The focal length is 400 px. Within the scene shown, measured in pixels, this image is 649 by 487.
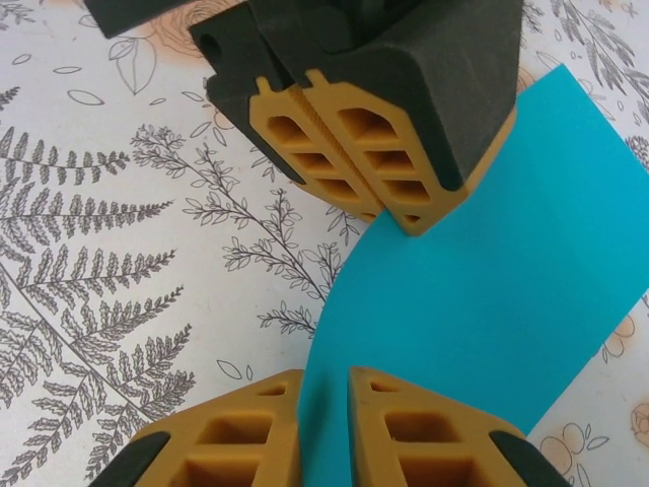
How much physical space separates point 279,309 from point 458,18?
99 mm

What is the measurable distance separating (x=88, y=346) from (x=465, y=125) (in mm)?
121

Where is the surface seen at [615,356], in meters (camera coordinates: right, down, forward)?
(0.114, 0.045, 0.155)

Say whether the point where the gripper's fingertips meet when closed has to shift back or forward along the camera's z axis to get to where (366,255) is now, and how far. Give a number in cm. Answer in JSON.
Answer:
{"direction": "forward", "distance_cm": 2.5}

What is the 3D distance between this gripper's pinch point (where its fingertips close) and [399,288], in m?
0.044

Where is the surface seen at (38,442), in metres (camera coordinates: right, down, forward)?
(-0.080, 0.056, 0.111)

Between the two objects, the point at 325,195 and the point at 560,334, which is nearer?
the point at 325,195

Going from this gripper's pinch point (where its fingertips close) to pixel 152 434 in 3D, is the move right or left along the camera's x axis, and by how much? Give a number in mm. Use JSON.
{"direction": "left", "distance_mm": 28}

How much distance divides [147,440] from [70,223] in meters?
0.095

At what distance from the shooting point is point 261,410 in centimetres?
7.2

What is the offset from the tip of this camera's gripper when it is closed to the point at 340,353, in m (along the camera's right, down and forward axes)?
(0.004, -0.003, 0.019)

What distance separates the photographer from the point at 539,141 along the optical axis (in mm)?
162

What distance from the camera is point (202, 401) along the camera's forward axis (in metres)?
0.122

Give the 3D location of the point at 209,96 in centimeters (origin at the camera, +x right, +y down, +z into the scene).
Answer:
(-2.8, -3.5, 9.5)

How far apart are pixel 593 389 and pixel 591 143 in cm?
10.1

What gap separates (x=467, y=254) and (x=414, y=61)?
9.3 centimetres

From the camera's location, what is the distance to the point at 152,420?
0.118 meters

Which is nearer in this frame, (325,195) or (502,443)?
(502,443)

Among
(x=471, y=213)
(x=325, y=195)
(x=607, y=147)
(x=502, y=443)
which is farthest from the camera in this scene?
(x=607, y=147)

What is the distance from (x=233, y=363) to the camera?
0.127 meters

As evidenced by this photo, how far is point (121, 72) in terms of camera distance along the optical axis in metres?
0.150

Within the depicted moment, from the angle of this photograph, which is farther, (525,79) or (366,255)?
(525,79)

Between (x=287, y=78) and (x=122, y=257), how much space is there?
86 mm

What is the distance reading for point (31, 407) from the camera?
4.45 inches

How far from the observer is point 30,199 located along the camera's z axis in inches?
5.12

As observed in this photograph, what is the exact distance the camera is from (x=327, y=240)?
0.146m

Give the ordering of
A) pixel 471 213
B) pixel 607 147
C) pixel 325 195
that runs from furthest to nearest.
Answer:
1. pixel 607 147
2. pixel 471 213
3. pixel 325 195
